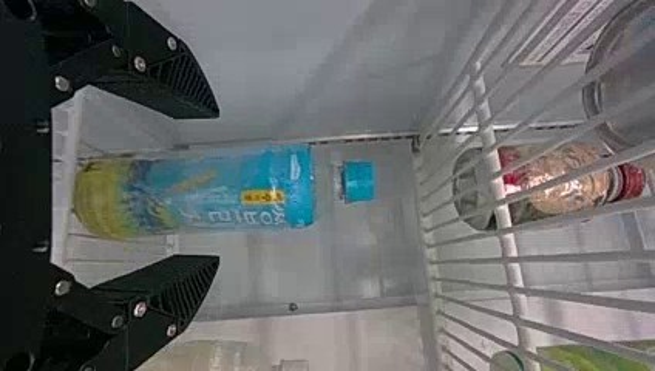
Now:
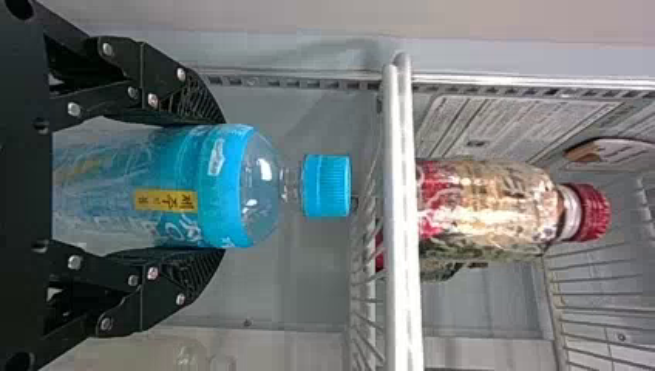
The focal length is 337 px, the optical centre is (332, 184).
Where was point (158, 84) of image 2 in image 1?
moved
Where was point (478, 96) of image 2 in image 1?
out of view
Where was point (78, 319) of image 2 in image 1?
on the gripper
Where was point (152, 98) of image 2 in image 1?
moved
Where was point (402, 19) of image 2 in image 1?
out of view
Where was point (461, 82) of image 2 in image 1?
out of view
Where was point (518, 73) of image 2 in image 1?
out of view
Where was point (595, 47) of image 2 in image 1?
out of view
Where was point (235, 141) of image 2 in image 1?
moved
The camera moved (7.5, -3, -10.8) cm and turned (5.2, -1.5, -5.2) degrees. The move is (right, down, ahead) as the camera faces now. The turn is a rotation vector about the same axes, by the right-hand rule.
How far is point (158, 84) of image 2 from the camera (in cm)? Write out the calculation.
Match in image 1: it moved, so can't triangulate
Depth by eye ~ 13.5 cm
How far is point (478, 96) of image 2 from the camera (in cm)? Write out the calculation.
Match in image 1: out of view, so can't triangulate
Depth by eye ~ 24.8 cm
